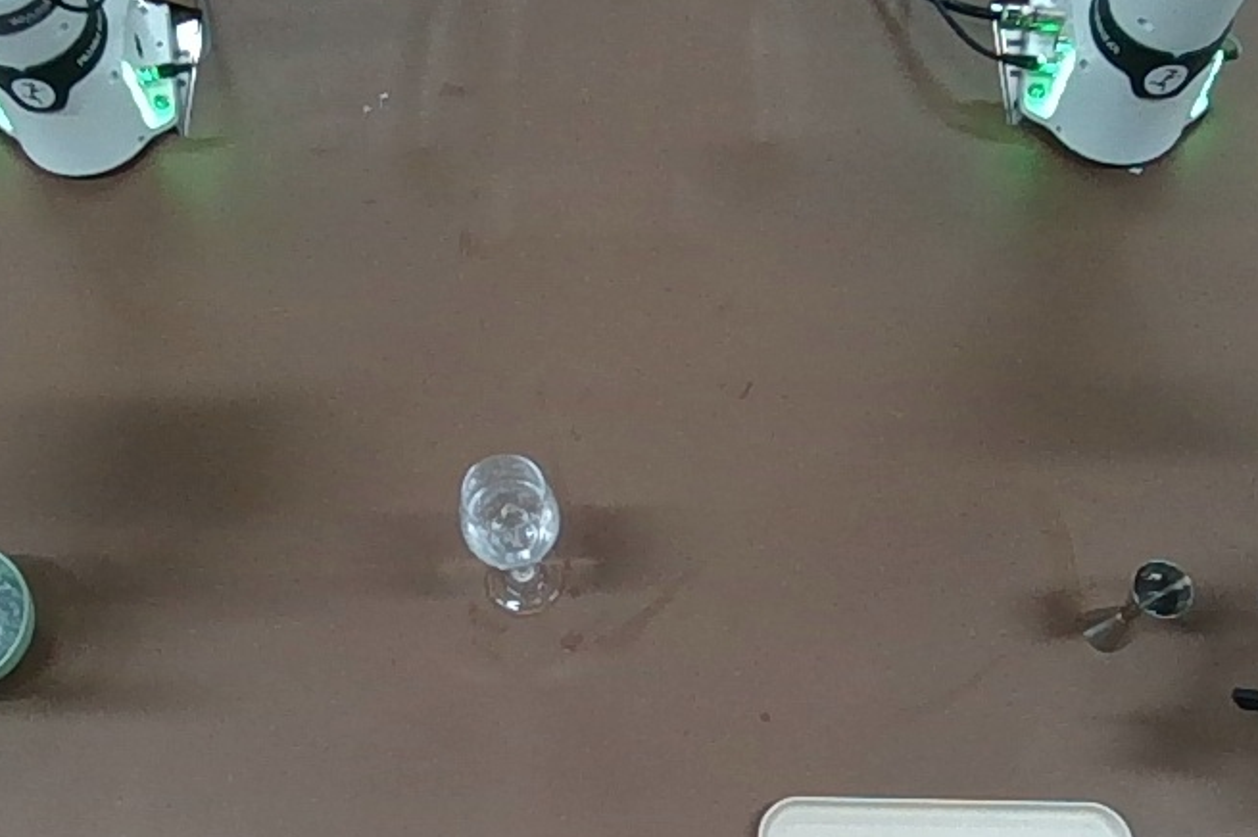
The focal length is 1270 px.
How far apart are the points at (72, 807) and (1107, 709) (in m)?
0.884
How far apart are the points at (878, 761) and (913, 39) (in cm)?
77.5
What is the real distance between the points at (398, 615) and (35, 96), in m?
0.610
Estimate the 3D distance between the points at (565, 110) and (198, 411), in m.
0.483
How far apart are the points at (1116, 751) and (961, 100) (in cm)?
68.5
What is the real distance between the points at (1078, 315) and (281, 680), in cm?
82.4
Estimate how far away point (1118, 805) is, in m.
1.049
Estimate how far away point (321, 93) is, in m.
1.333
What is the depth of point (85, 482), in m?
1.184
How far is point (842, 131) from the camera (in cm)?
130.0
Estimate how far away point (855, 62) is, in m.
1.330
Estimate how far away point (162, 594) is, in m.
1.147
